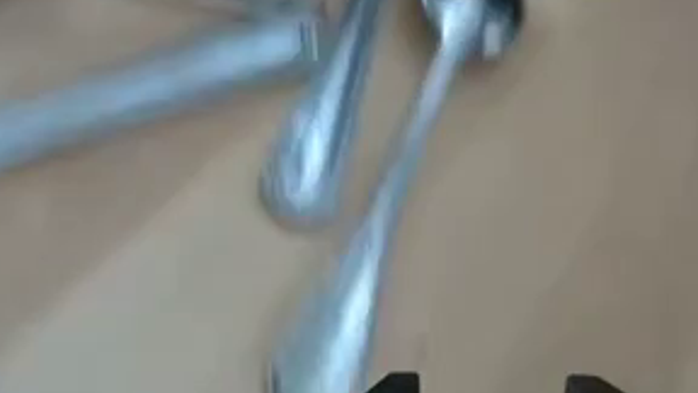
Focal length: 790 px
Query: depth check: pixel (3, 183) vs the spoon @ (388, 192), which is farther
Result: The spoon @ (388, 192).
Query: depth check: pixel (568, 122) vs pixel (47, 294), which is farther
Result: Pixel (568, 122).
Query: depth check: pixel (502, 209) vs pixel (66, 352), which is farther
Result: Pixel (502, 209).
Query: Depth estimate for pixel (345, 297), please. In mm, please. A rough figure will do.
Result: 201 millimetres.
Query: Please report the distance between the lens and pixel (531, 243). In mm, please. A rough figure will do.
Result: 227 millimetres.
